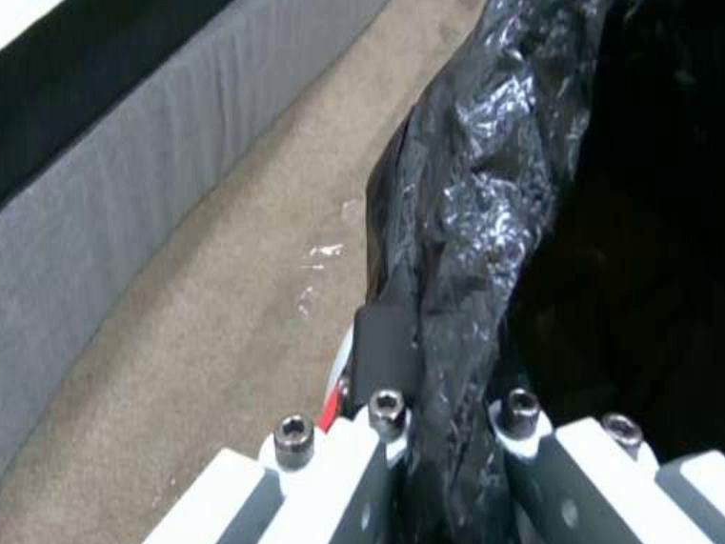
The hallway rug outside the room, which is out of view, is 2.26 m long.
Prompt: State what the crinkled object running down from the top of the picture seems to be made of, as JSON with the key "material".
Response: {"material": "plastic"}

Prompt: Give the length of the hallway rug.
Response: The hallway rug is 2.26 m long.

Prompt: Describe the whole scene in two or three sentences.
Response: A gripper with white and grey fingers and metal bolts is closed around a shiny, crinkled black plastic bag. To the left is a plain tan surface bordered by a grey, fabric-like side. The area to the right of the bag is very dark.

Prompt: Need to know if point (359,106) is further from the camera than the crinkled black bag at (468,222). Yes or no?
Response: Yes.

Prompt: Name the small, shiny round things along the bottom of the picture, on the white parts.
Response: Metal hex-socket bolts

